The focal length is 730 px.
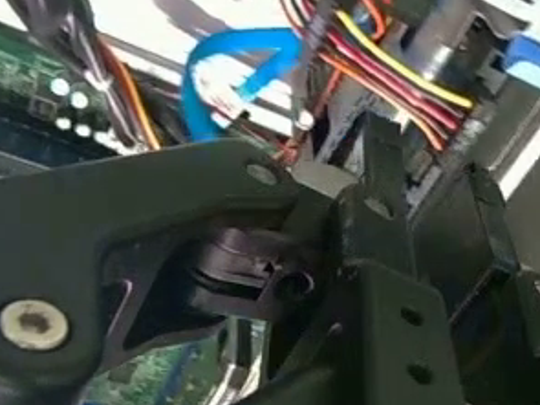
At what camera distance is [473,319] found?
0.416ft

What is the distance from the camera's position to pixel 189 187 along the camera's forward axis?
104 mm

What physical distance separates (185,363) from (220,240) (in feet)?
1.123

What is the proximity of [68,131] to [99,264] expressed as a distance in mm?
286

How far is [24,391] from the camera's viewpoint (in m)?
0.068

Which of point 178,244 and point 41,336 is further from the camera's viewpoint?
point 178,244

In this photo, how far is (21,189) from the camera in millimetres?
90

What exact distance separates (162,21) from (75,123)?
0.206 ft

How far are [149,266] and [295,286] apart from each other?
0.028m

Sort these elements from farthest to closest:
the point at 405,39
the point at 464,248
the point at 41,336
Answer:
the point at 405,39 > the point at 464,248 > the point at 41,336

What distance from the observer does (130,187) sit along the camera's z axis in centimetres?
9.9

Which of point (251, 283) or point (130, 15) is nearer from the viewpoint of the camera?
point (251, 283)

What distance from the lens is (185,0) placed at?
34.7 centimetres

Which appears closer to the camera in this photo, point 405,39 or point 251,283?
point 251,283

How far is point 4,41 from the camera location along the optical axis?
1.121 ft

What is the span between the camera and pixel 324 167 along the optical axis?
143 mm

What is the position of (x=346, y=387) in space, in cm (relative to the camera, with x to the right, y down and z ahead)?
(0.9, 2.1, 8.3)

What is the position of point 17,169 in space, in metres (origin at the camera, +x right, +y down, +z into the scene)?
(-0.118, -0.015, 0.362)

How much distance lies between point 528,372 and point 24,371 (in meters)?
0.070

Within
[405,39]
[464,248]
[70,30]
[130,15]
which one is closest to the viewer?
[464,248]

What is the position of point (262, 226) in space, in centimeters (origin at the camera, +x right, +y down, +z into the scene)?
(-0.1, 0.4, 11.1)

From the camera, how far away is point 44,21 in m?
0.232

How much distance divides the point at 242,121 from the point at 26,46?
0.350 ft
